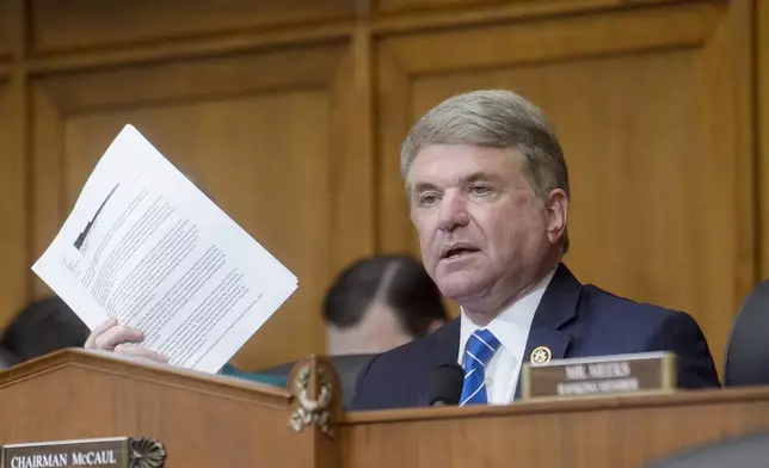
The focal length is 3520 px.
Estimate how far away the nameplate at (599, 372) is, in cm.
327.0
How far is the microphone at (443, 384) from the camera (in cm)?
359.3
